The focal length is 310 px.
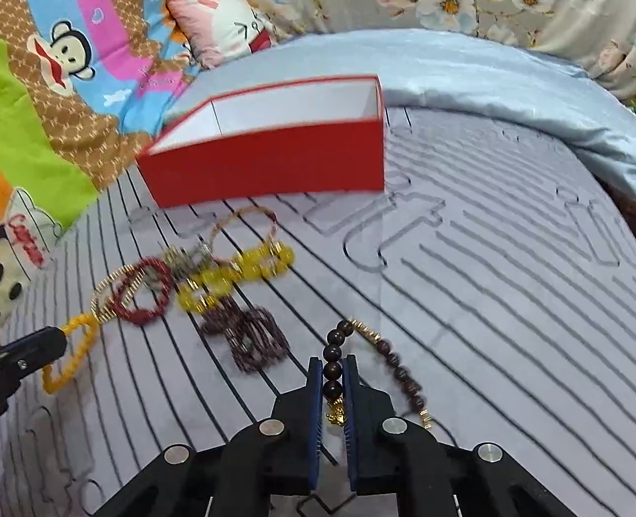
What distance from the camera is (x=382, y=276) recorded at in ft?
0.628

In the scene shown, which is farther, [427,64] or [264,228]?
[427,64]

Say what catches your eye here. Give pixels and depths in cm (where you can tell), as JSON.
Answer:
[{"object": "dark brown bead bracelet", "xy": [393, 364]}, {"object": "grey striped mat", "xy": [505, 305], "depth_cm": 16.0}, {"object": "light blue sheet", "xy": [505, 91], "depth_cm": 39.2}]

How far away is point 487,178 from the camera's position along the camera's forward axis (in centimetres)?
25.5

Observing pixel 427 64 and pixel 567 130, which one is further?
pixel 427 64

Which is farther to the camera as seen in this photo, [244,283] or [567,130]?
[567,130]

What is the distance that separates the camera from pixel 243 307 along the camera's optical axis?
19.1 centimetres

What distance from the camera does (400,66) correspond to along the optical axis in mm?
503

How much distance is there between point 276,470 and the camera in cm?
5.8

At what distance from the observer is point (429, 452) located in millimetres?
57

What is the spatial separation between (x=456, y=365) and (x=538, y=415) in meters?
0.055

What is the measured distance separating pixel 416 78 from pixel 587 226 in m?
0.357

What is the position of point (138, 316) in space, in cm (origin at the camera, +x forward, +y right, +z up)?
(19.1, -12.9, -3.8)

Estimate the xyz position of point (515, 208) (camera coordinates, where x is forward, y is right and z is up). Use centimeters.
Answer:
(22.0, 16.5, 4.6)

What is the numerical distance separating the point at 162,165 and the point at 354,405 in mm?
267

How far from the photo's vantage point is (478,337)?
5.91 inches

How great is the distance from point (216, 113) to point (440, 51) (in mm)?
687

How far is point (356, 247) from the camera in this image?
21.3 centimetres
